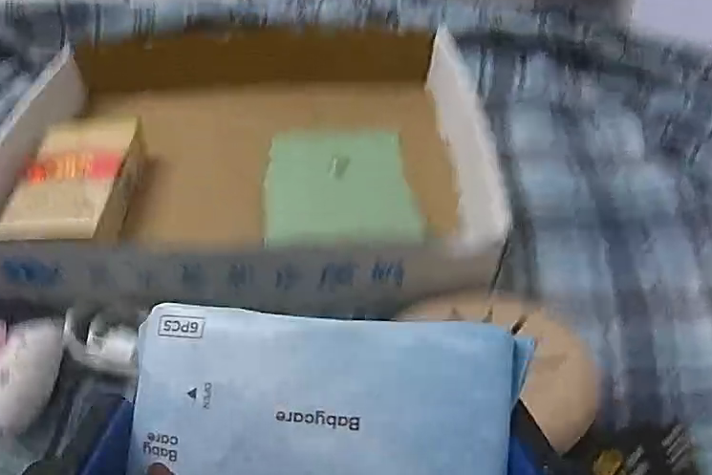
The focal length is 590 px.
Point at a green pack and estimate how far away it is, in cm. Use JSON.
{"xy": [341, 187], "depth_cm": 28.4}
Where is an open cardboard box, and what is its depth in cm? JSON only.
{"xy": [229, 271], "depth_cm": 22.4}
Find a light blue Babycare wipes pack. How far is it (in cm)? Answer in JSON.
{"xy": [320, 424], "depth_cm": 10.5}
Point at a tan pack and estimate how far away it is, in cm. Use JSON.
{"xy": [72, 181], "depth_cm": 27.4}
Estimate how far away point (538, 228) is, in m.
0.265
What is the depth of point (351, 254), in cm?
21.5
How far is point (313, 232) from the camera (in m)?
0.257
